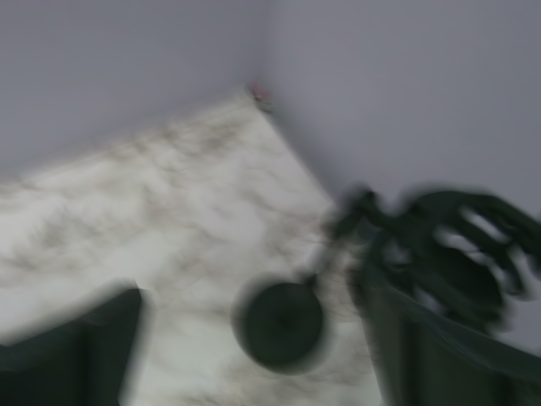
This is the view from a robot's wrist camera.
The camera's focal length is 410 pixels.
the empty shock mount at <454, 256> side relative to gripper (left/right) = right
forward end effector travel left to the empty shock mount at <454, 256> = 0.072 m
